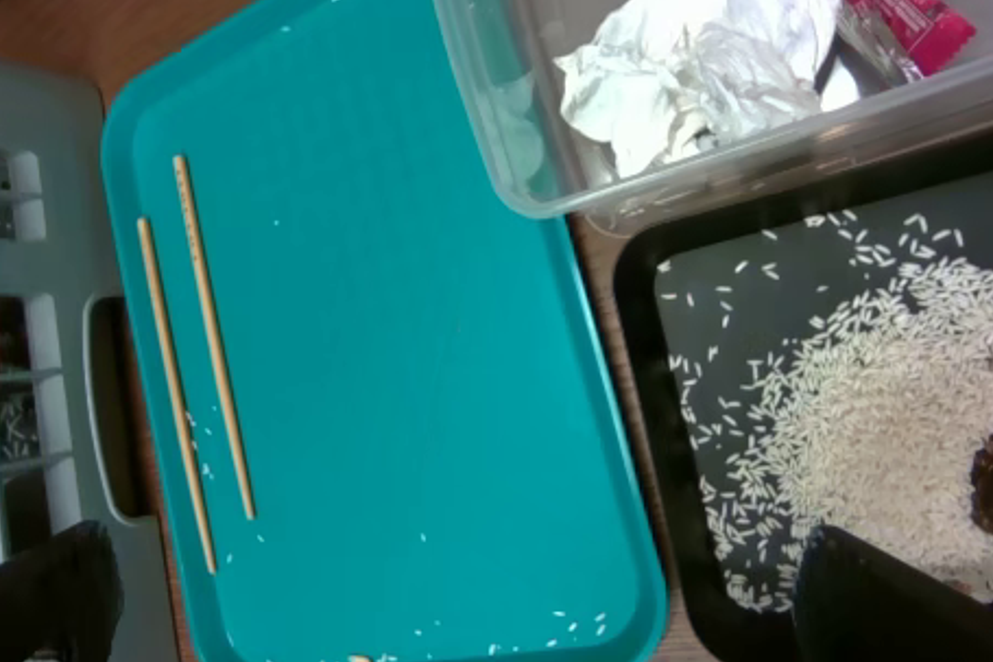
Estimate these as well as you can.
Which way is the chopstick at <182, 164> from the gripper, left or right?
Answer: Left
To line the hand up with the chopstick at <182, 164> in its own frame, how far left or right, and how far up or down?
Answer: Left by 18.3 centimeters and down by 4.0 centimeters
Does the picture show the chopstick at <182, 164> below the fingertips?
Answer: No
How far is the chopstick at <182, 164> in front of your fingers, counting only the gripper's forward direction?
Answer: 39.1 centimeters
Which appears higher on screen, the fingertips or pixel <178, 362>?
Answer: Pixel <178, 362>
